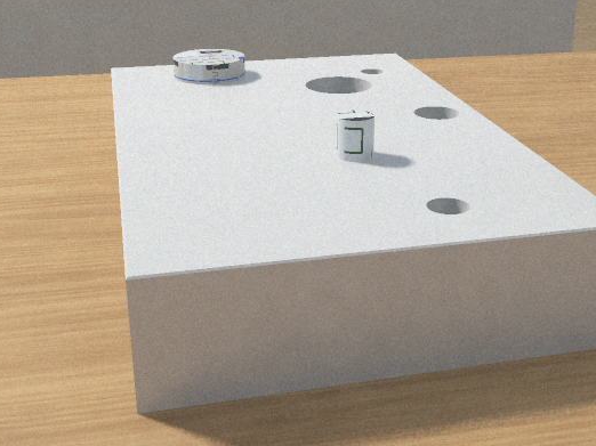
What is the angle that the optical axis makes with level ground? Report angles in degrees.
Approx. 24°
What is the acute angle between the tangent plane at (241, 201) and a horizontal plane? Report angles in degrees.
Approx. 0°
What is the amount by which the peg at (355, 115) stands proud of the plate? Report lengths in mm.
Approx. 12mm
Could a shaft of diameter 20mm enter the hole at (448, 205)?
Nope
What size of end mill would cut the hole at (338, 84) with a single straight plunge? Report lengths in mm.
Approx. 26mm
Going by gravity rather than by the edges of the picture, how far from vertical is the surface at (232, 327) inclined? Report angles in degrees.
Approx. 0°
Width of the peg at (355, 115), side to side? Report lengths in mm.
Approx. 11mm
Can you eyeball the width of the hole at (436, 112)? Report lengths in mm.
Approx. 16mm
